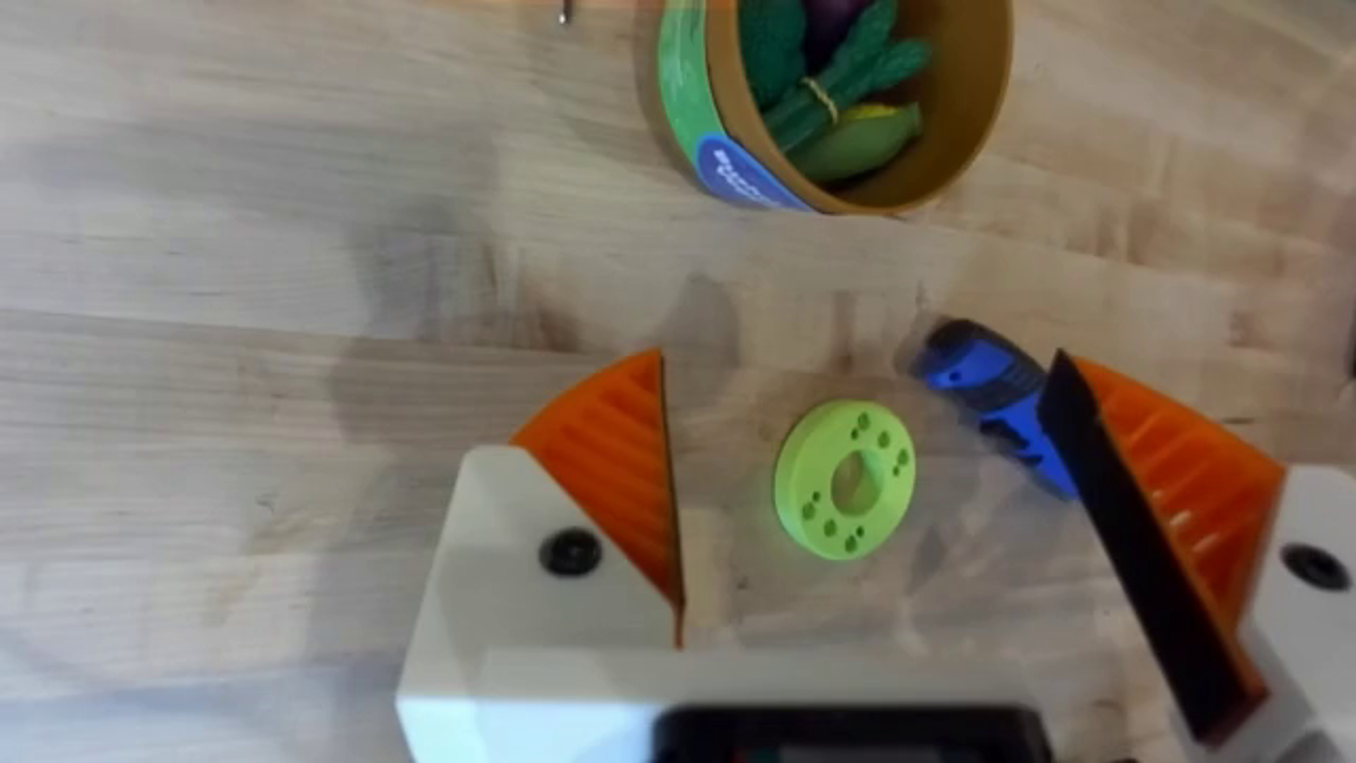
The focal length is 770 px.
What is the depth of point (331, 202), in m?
0.31
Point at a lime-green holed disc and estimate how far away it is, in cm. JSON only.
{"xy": [850, 431], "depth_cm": 41.6}
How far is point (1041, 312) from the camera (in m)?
0.50
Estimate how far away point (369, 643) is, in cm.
33.7
